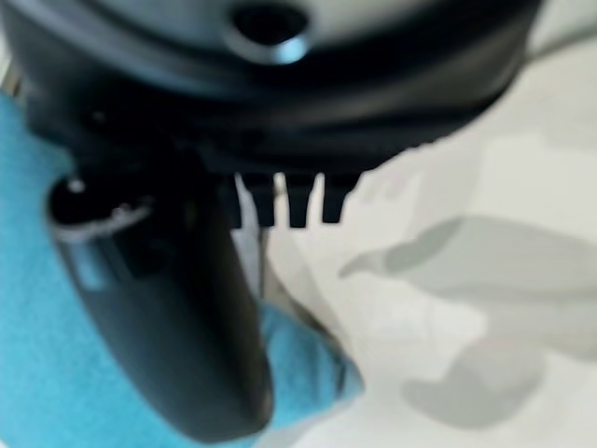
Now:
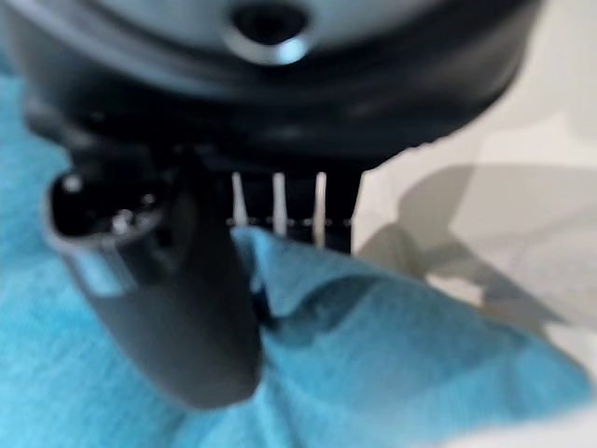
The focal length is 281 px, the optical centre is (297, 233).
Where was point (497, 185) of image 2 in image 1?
[360, 271]
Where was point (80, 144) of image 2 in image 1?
on the gripper
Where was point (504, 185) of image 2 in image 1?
[363, 272]
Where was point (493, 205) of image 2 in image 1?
[358, 282]
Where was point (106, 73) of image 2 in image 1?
on the gripper
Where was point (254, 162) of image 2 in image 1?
on the gripper
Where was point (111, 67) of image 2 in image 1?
on the gripper
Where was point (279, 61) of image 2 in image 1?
on the gripper
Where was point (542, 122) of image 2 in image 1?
[381, 242]
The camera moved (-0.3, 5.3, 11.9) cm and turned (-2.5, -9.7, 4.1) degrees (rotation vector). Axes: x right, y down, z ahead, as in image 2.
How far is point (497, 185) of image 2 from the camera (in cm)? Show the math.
Same point in image 1: (360, 271)
Lens distortion: small
Corrected for the turn = (360, 271) rotated by (2.5, 9.7, -4.1) degrees = (414, 254)
Parallax in x = 414 - 497 = -83 px
Pixels from centre = 414 - 297 = 117 px
Depth = (focal length * move right - pixels from centre * move ahead) / parallax = (281 * (-0.3) - 117 * 11.9) / (-83) = (-84.3 - 1392.3) / (-83) = -1476.6 / (-83) = 17.8 cm
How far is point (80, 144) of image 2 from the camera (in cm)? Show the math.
Same point in image 1: it moves with the camera, so can't triangulate
Depth ~ 5.6 cm
